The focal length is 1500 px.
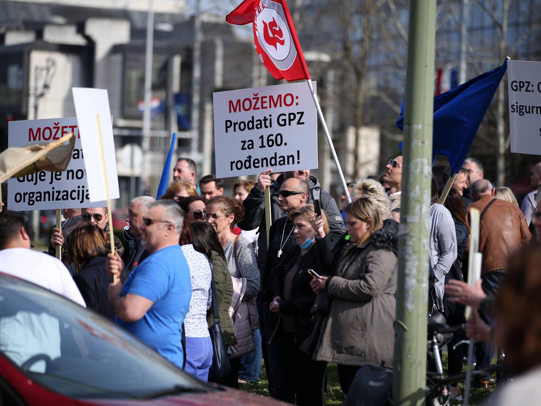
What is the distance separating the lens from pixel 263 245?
47.8 feet

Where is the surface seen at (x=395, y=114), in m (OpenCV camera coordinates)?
(5.07, -3.59, 60.70)

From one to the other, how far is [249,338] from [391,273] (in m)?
2.96

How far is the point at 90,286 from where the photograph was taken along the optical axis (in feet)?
35.9

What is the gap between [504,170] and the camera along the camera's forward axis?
47.4 m

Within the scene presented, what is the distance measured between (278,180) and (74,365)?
8.82 metres

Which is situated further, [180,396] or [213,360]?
[213,360]

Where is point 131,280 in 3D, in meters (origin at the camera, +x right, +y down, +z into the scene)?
(-0.85, 0.47, 9.17)

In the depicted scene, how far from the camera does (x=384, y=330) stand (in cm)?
1020

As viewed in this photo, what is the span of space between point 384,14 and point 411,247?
4279 cm

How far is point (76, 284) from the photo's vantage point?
11114 mm

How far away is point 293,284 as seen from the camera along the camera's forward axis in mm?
11757

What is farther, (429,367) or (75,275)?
(429,367)

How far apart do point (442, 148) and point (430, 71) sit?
5979mm

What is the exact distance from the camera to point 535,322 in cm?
456

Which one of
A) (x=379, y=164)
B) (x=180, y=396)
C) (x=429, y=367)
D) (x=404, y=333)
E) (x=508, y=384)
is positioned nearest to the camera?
(x=508, y=384)

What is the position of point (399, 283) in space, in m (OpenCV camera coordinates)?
(0.76, 0.47, 8.79)

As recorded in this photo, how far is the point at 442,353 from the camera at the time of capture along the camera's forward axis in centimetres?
1946

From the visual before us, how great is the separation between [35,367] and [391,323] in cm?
414

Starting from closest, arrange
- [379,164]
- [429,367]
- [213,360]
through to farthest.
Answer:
[213,360]
[429,367]
[379,164]

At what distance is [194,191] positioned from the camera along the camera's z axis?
15.9m

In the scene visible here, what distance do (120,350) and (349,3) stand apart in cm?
4431
